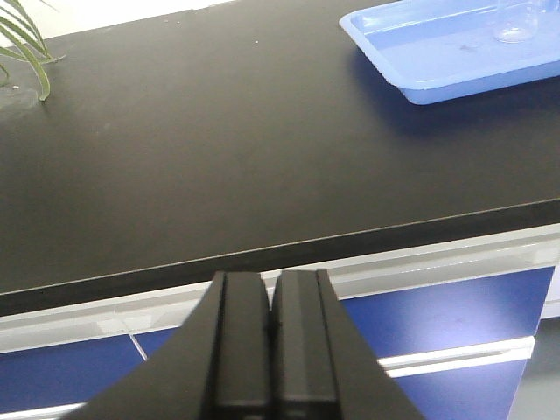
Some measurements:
Question: pixel (269, 155) or pixel (145, 143) nearer to camera
Answer in a sentence.
Answer: When pixel (269, 155) and pixel (145, 143) are compared by distance to the camera, the closer is pixel (269, 155).

Question: Is the camera more than 200 millimetres away from pixel (456, 185)? Yes or no?
Answer: Yes.

Question: Kindly provide the distance between pixel (23, 321) and pixel (269, 155). Answer in a sentence.
Answer: Pixel (23, 321) and pixel (269, 155) are 255 millimetres apart.

Question: Check which of pixel (311, 201) and pixel (157, 150) is farther from the camera. Answer in a sentence.
Answer: Of the two, pixel (311, 201) and pixel (157, 150), the farther is pixel (157, 150).

Question: Give the 3D distance separating pixel (311, 201) and pixel (156, 296). Answer in a sentence.
Answer: The 3D distance between pixel (311, 201) and pixel (156, 296) comes to 139 millimetres.

Question: Say the depth of pixel (156, 296). Answer in a sentence.
Answer: The camera sees pixel (156, 296) at a depth of 327 millimetres.

Question: Compute the norm of the vector from pixel (145, 143) to pixel (456, 185). Answer in a sentence.
Answer: Pixel (145, 143) and pixel (456, 185) sit about 307 millimetres from each other.

